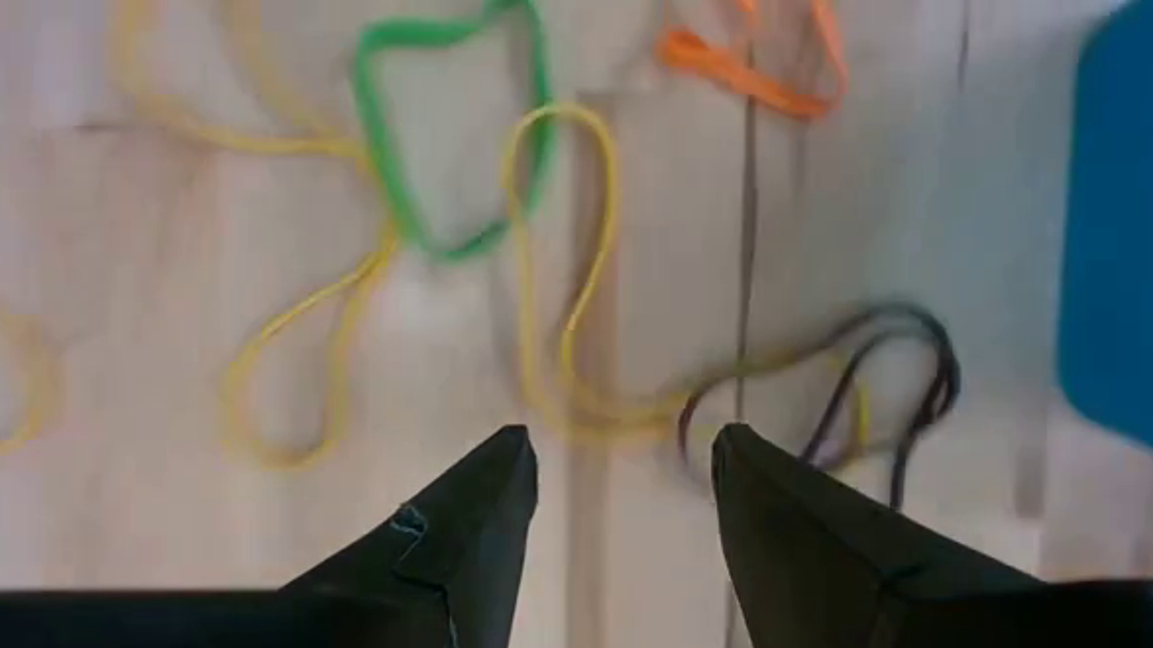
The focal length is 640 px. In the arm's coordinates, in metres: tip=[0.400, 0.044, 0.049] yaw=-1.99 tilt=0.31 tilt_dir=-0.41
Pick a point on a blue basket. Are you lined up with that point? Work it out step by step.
Blue basket: at (1146, 216)
Spot straight below the gripper: (613, 409)
Offset right in the image: about 0.119 m
Offset up in the image: about 0.047 m
Image right, in the arm's axes = (cos(yaw), sin(yaw)) = (cos(-1.99), sin(-1.99)) = (-0.407, -0.913)
Image up, in the arm's axes = (-sin(yaw), cos(yaw)) = (0.913, -0.407)
Move = offset right * image right + offset up * image up = 0.119 * (-0.407, -0.913) + 0.047 * (0.913, -0.407) = (-0.006, -0.128) m
New position = tip + move = (0.400, 0.044) + (-0.006, -0.128) = (0.394, -0.084) m
Length of the move = sqrt((-0.006)^2 + (-0.128)^2) = 0.128 m
Lined up (within 0.02 m)? 0.128 >= 0.02, so no
